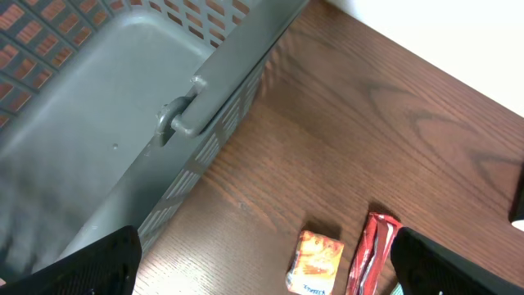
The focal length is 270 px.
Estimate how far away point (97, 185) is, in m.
0.312
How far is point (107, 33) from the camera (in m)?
0.342
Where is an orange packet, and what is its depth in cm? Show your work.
Pixel: (309, 279)
Edge pixels: (295, 260), (335, 272)
Span in the image = sqrt((335 - 295)^2 + (272 - 260)^2) = 42 px
Real span: about 5.2 cm
Depth = focal length * real span / span in the image = 270 * 5.2 / 42 = 33.4 cm
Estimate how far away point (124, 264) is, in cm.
9.0
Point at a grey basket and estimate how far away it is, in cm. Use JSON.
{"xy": [129, 74], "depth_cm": 34.1}
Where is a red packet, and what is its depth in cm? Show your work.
Pixel: (382, 226)
Edge pixels: (357, 251), (384, 261)
Span in the image = sqrt((384 - 357)^2 + (261 - 251)^2) = 29 px
Real span: about 3.5 cm
Depth = focal length * real span / span in the image = 270 * 3.5 / 29 = 32.6 cm
